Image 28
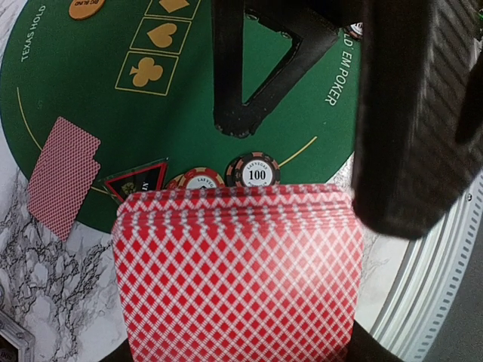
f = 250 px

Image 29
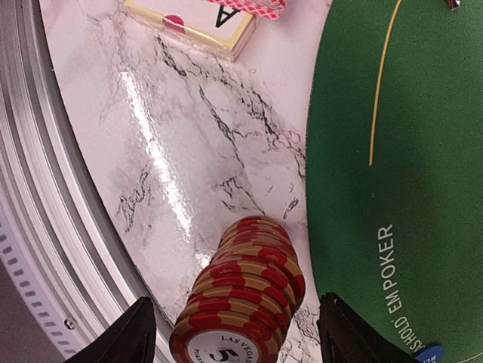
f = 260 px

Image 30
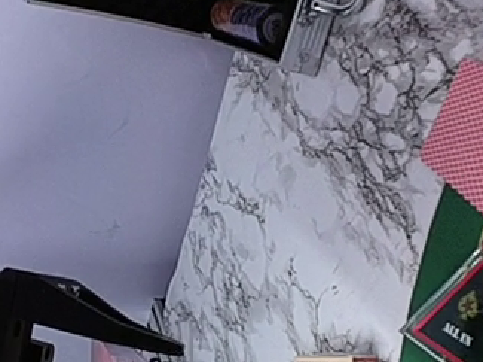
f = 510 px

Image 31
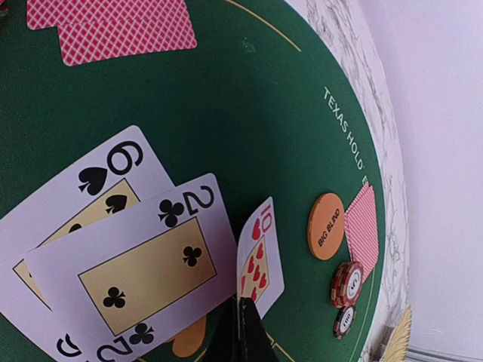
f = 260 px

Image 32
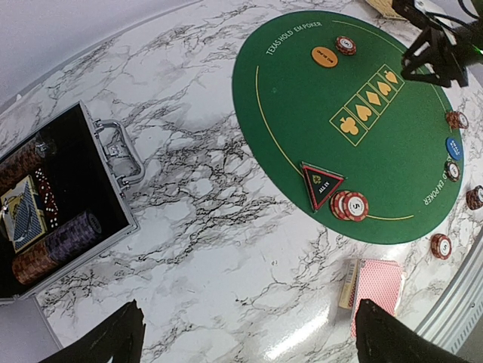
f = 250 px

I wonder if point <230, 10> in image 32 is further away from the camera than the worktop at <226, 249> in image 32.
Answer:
yes
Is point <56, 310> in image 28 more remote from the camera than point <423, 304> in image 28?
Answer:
no
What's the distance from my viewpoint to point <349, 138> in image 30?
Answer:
approximately 35 cm
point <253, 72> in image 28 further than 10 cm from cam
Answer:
yes
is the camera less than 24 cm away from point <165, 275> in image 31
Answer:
yes
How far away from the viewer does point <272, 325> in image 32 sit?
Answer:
approximately 28 cm
